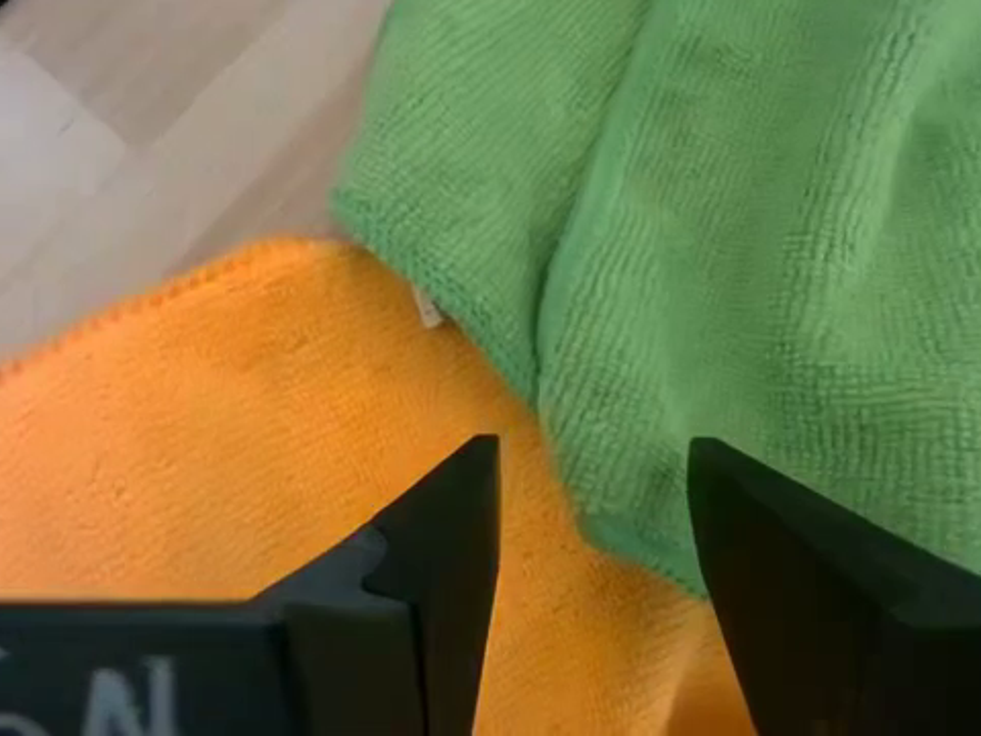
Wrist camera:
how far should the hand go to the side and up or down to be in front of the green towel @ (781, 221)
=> right by 0.040m and up by 0.038m
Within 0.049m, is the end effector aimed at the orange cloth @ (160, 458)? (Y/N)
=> N
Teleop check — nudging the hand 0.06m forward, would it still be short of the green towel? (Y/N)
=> N
